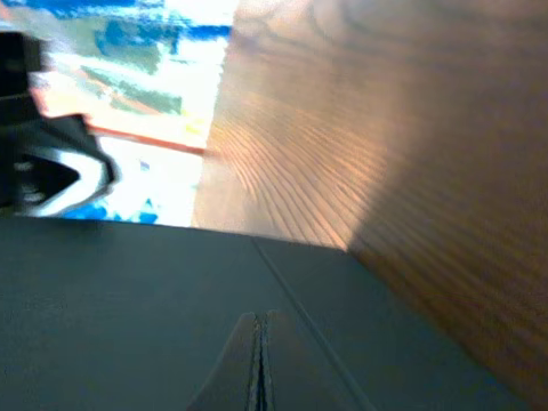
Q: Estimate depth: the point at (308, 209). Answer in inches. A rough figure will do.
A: Approximately 15 inches.
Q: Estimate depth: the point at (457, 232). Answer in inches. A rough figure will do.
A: Approximately 8 inches.
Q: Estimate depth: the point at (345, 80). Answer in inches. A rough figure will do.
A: Approximately 13 inches.
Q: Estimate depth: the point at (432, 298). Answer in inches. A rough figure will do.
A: Approximately 8 inches.
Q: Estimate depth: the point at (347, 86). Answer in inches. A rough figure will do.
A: Approximately 13 inches.
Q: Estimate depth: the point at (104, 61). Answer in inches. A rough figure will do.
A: Approximately 35 inches.
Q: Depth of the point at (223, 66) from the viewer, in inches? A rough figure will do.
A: I'd estimate 36 inches.
